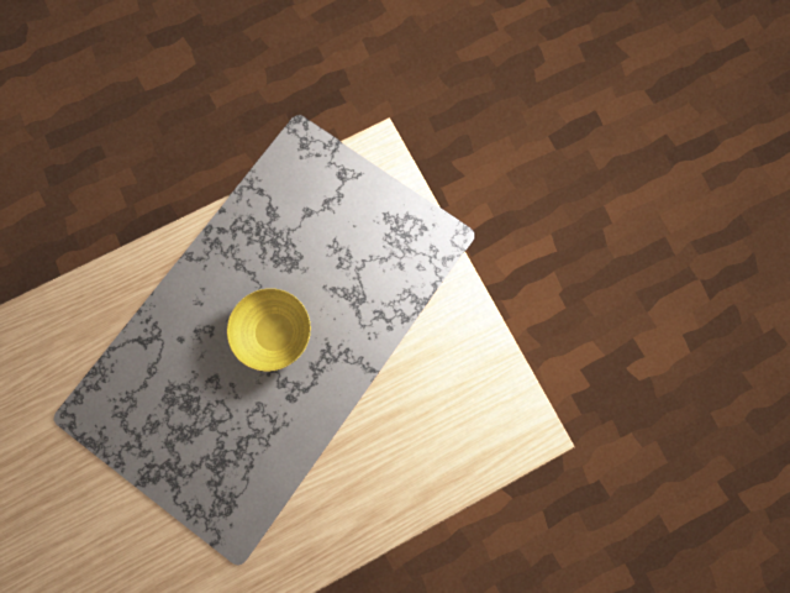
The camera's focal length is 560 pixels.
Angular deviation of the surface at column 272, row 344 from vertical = 89 deg
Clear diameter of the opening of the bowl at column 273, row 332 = 11.7cm
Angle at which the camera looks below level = 79 deg
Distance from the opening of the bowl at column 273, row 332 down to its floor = 3.6cm
